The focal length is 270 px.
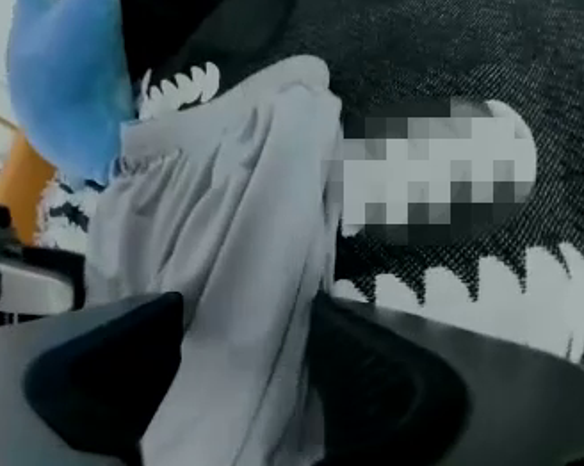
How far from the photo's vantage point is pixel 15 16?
0.156 m

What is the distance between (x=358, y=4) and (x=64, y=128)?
1.011ft

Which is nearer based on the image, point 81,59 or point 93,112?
point 81,59

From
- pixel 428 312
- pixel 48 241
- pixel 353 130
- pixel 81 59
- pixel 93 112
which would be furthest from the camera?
pixel 48 241

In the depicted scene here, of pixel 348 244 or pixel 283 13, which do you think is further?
pixel 283 13

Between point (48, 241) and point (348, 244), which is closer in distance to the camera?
point (348, 244)

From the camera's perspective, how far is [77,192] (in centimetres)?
35.0

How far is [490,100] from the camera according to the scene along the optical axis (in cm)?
9.9

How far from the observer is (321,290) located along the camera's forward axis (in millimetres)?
112

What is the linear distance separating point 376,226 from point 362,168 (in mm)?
28

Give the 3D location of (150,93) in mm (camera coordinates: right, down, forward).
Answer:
(-149, -144, 233)

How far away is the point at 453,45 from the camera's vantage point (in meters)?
0.112

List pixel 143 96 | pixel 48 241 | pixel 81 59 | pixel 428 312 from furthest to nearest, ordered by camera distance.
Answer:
1. pixel 48 241
2. pixel 143 96
3. pixel 81 59
4. pixel 428 312

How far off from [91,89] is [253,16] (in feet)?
0.613

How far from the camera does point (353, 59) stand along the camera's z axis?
138mm

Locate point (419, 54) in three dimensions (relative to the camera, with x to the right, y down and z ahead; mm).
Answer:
(72, -90, 120)

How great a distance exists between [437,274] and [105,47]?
310 millimetres

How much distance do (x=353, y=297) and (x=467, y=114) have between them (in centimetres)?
9.0

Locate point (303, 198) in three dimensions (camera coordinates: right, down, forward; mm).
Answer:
(5, -14, 112)

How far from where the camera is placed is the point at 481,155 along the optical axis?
3.76 inches

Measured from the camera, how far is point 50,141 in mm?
223

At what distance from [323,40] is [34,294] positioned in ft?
0.851

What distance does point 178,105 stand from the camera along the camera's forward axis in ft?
0.731
